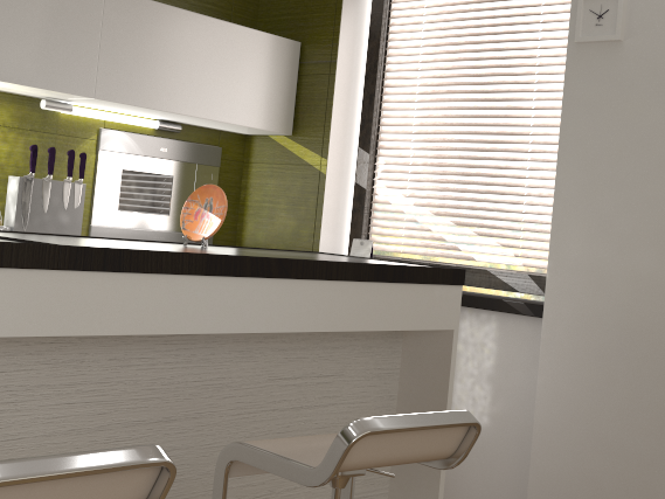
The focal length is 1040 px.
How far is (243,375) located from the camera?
9.64ft

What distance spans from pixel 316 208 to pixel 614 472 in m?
1.81

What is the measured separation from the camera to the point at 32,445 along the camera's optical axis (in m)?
2.48

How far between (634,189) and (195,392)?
5.38 ft

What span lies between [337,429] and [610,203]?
1.22m

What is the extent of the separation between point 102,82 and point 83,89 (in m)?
0.09

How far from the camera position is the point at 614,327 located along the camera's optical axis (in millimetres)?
3502

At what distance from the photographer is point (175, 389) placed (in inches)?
109

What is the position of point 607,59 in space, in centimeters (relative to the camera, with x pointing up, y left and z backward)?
(67, -96, -356)

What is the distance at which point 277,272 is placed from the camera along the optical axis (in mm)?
2711

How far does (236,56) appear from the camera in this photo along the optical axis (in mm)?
4482

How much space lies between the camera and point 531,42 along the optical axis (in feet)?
43.3

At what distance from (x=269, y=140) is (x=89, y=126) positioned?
2.90 ft

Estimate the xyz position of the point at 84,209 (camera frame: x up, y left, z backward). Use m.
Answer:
(0.17, 1.04, -4.40)

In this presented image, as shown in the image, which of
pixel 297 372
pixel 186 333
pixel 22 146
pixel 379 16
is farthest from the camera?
pixel 379 16

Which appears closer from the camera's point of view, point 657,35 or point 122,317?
point 122,317

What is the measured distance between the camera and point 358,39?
470cm

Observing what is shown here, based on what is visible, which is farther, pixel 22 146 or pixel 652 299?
pixel 22 146

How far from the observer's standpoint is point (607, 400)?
11.5 feet

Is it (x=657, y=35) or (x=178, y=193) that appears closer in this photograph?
(x=657, y=35)

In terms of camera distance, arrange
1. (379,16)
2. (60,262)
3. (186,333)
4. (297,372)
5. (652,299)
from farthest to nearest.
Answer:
1. (379,16)
2. (652,299)
3. (297,372)
4. (186,333)
5. (60,262)

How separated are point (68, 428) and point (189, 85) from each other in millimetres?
2087

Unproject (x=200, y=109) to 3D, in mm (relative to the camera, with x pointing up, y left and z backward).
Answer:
(590, 554, -4364)
